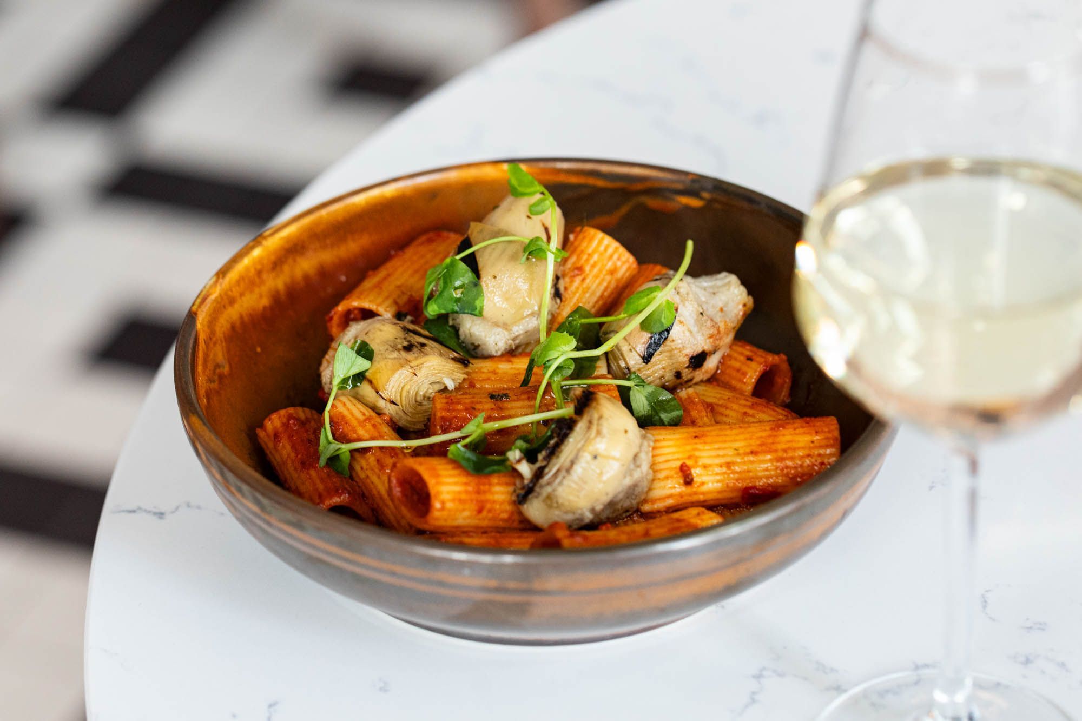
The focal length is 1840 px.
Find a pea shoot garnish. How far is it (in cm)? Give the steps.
Position in the image: (549, 351)
Edge pixels: (325, 412), (686, 270)
Apparent span = √((686 − 325)² + (412 − 270)²) = 388 px
Real span ≈ 11.3 cm
Distance = focal length × real span / apparent span = 1840 × 11.3 / 388 = 53.6 cm
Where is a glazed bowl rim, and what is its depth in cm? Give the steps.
Position in the image: (465, 552)
Edge pixels: (178, 395), (887, 438)
Apparent span = √((887 − 178)² + (438 − 395)²) = 710 px
Real span ≈ 18.4 cm
Distance = focal length × real span / apparent span = 1840 × 18.4 / 710 = 47.7 cm
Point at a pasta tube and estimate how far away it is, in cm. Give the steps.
Position in the image: (736, 460)
Edge pixels: (653, 477), (839, 441)
Apparent span = √((839 − 653)² + (477 − 441)²) = 189 px
Real span ≈ 5.3 cm
Distance = focal length × real span / apparent span = 1840 × 5.3 / 189 = 51.6 cm
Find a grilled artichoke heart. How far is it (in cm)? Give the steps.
Position in the image: (507, 282)
Edge pixels: (492, 355), (520, 199)
Apparent span = √((520 − 492)² + (355 − 199)²) = 158 px
Real span ≈ 4.8 cm
Distance = focal length × real span / apparent span = 1840 × 4.8 / 158 = 55.9 cm
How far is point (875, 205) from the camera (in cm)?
43.3
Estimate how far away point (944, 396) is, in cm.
42.2
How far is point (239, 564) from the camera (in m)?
0.557
